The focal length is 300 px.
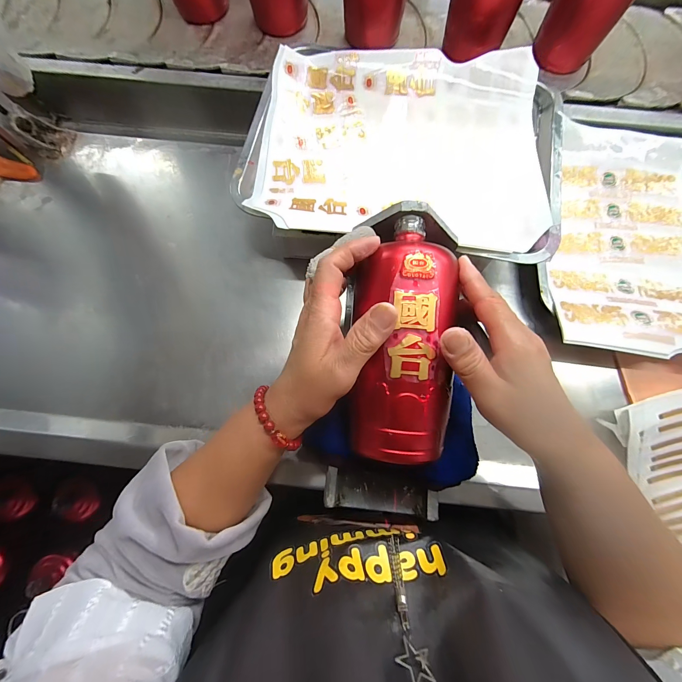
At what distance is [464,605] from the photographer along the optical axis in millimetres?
175

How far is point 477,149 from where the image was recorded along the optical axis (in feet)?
1.208

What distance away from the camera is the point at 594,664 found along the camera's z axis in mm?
159

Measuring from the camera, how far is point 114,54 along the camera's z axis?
42.4cm

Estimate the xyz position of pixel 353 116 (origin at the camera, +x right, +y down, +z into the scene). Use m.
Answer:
(0.016, -0.274, 0.373)

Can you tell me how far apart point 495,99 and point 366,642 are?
1.741 ft

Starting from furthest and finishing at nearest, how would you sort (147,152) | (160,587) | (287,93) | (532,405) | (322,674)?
(147,152) > (287,93) > (160,587) > (532,405) > (322,674)

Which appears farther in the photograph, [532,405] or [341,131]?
[341,131]

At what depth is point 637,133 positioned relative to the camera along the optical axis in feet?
1.293

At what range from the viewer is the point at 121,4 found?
1.468ft

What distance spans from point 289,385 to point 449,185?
0.309 meters

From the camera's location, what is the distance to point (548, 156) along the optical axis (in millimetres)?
340

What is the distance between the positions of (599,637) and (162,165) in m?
0.622

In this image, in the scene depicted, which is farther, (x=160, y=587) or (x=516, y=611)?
(x=160, y=587)

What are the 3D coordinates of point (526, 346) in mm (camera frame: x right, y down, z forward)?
(120, 3, 197)

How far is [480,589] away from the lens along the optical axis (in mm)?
175

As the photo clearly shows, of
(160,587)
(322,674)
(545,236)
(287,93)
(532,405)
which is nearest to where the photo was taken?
(322,674)

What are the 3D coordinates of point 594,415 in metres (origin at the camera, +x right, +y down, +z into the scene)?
(0.278, 0.081, 0.333)

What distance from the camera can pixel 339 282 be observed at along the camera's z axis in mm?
220

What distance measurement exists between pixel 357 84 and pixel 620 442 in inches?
19.95

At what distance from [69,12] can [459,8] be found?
553 mm

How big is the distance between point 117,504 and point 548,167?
0.518m
